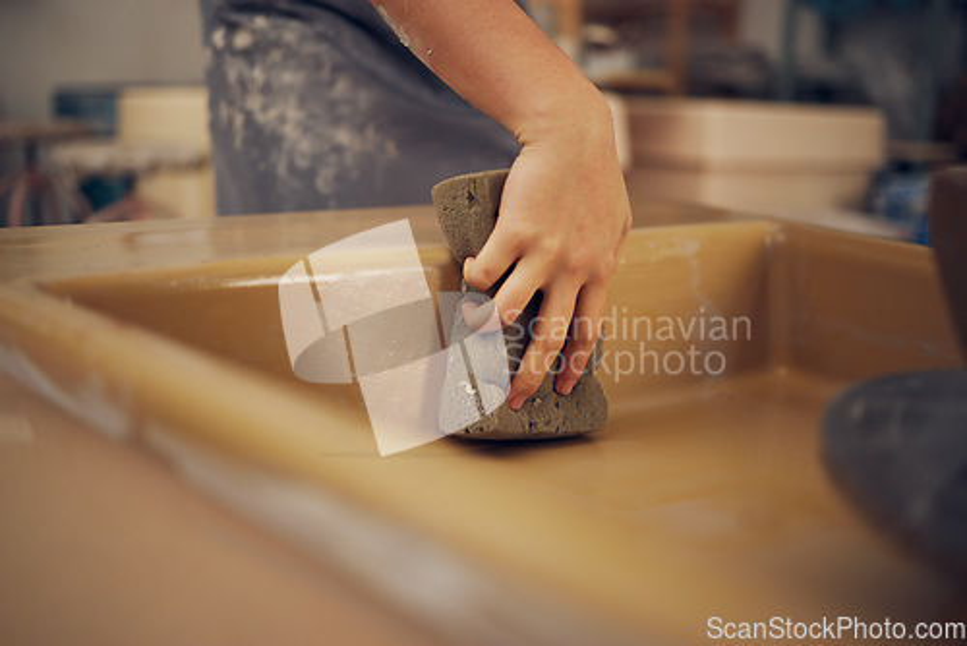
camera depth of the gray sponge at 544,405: 71.3 cm
